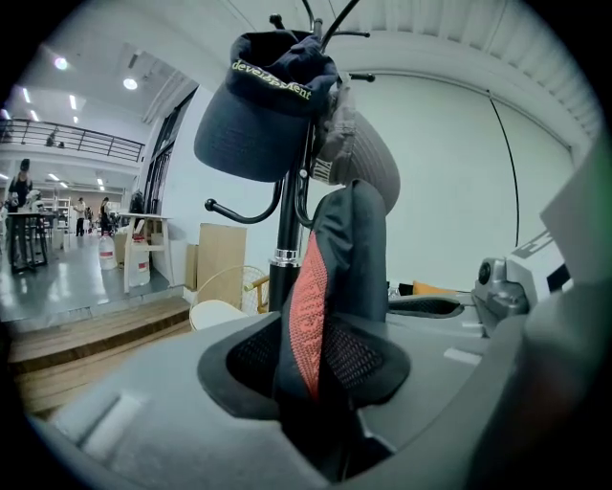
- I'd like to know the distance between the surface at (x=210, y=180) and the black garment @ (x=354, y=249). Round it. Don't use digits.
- One hundred fifty-seven centimetres.
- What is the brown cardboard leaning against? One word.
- Wall
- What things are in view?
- There are two caps on a black coat rack, a black and red fabric item, a round-backed chair, wooden steps, tall tables and a few people in the background.
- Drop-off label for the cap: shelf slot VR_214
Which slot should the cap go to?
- The cap should go to shelf slot VR_214.
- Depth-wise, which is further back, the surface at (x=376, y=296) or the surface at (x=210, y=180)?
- The surface at (x=210, y=180).
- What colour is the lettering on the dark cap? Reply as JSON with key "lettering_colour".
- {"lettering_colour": "yellow"}
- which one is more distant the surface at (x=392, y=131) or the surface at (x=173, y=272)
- The surface at (x=173, y=272).
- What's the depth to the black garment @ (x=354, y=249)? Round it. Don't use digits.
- Ten centimetres.
